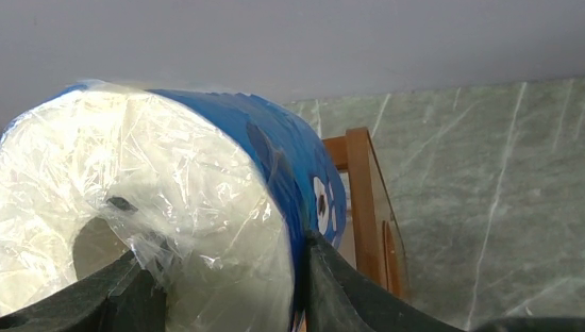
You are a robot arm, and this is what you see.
- Depth ordering question: the point at column 362, row 192 in front of the spot at column 136, row 121 relative to the camera?
- no
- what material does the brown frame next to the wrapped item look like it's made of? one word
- wood
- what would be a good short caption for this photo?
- gripper holding a plastic-wrapped roll
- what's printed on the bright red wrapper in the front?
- the wrapper isn't red, it's blue and clear plastic.
- Depth estimate for the blue-wrapped paper towel roll at column 157, row 176, please. Report lengths in millimeters.
- 122 millimetres
